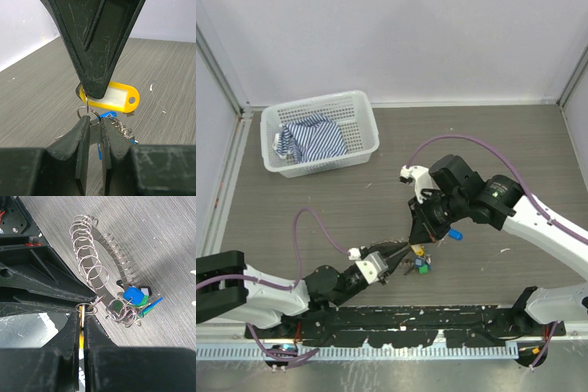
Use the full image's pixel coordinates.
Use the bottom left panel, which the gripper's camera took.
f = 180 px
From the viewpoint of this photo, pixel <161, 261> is 299 mm away.
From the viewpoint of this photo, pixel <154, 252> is 301 mm away.
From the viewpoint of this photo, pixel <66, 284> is 164 mm away.
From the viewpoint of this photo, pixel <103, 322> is 363 mm away.
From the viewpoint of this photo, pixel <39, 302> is 157 mm away.
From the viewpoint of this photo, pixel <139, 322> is 335 mm away.
